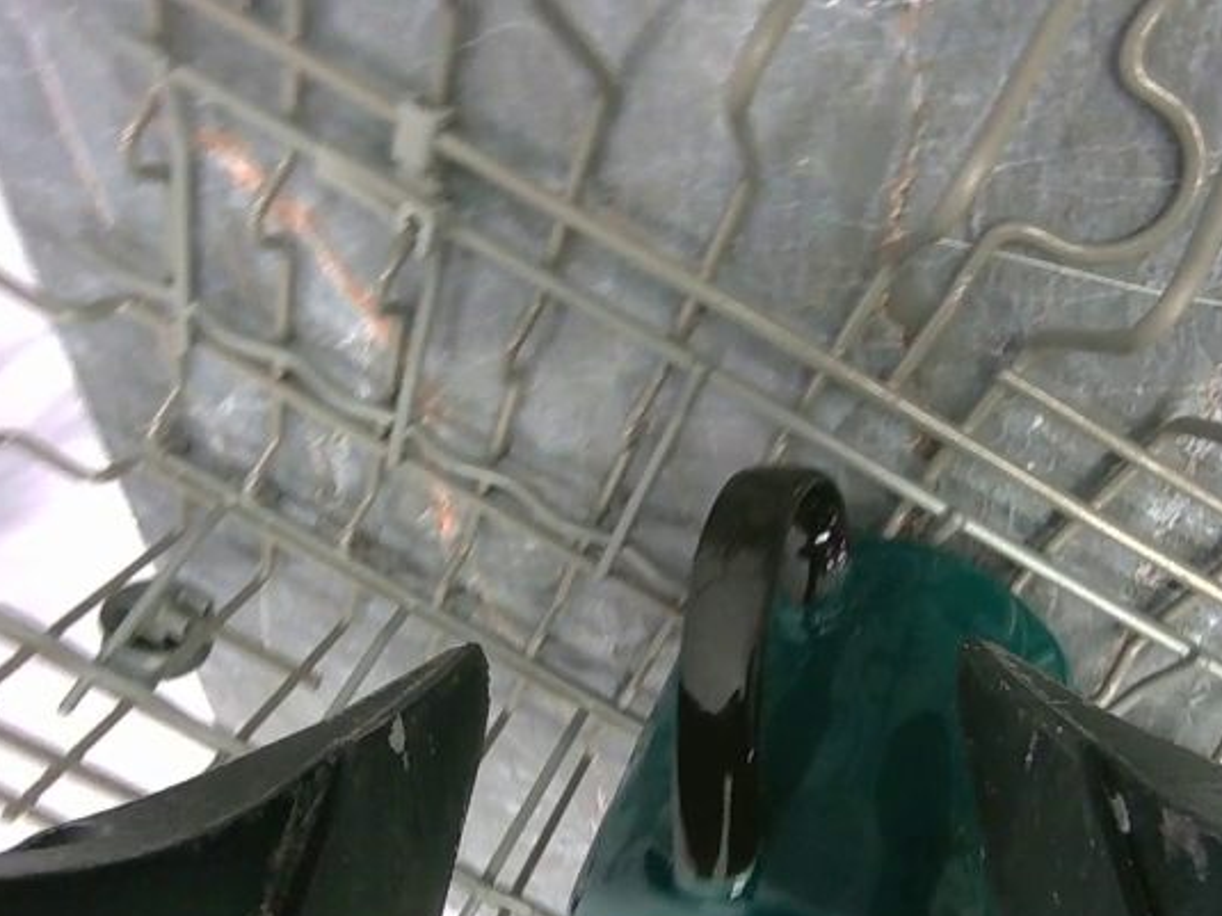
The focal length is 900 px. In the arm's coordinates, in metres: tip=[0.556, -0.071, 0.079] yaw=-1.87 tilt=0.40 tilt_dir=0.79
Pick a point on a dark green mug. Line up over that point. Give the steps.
Dark green mug: at (780, 903)
Going straight down, the gripper lands at: (719, 658)
Error right in the picture ~ 0.021 m
Error up in the picture ~ -0.017 m
Picture right, in the arm's axes = (cos(yaw), sin(yaw)) = (cos(-1.87), sin(-1.87)) = (-0.295, -0.956)
Picture up, in the arm's axes = (-sin(yaw), cos(yaw)) = (0.956, -0.295)
Move = error right * picture right + error up * picture up = 0.021 * (-0.295, -0.956) + (-0.017) * (0.956, -0.295) = (-0.022, -0.015) m
New position = tip + move = (0.556, -0.071) + (-0.022, -0.015) = (0.534, -0.086) m
Distance to move = sqrt((-0.022)**2 + (-0.015)**2) = 0.027 m
Already lined up (within 0.02 m)? 0.027 >= 0.02, so no
